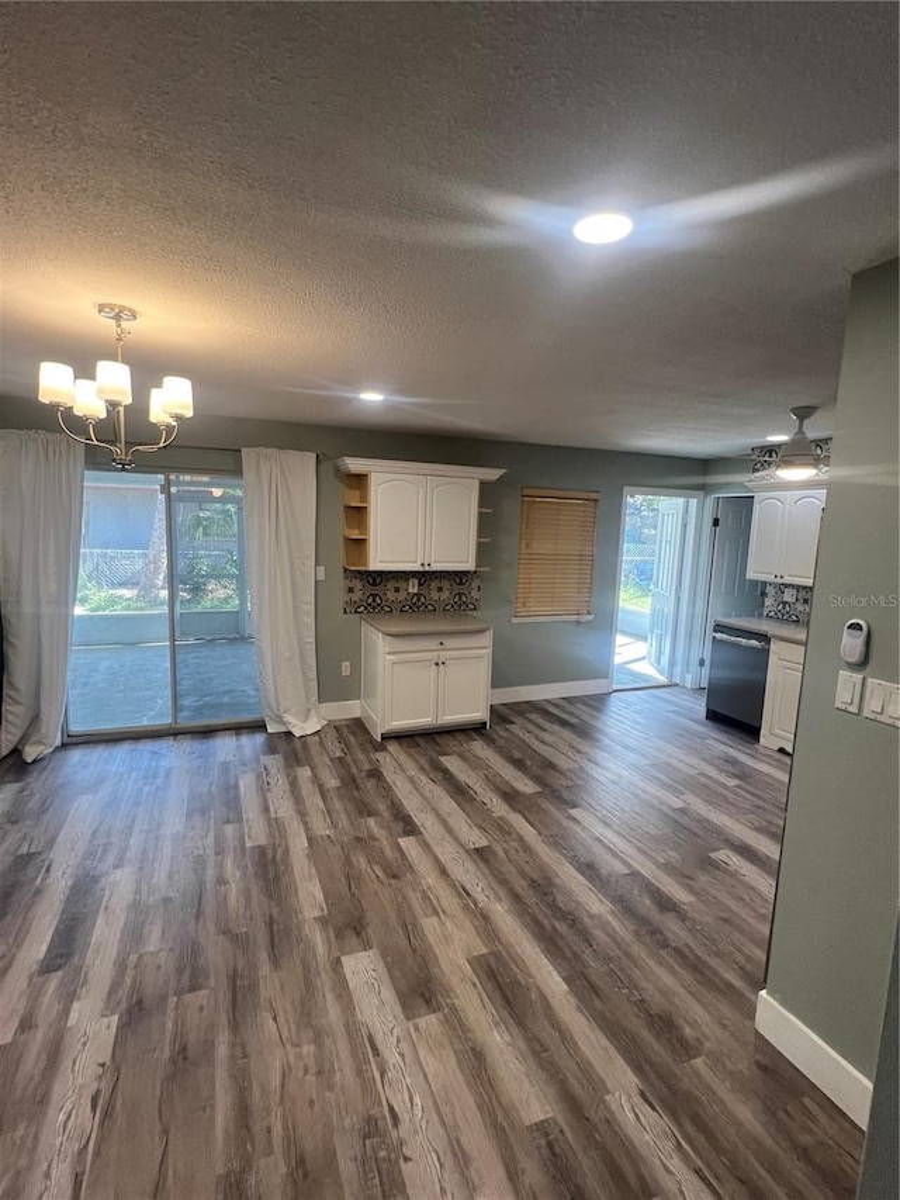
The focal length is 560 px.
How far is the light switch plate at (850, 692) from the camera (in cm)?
158.4
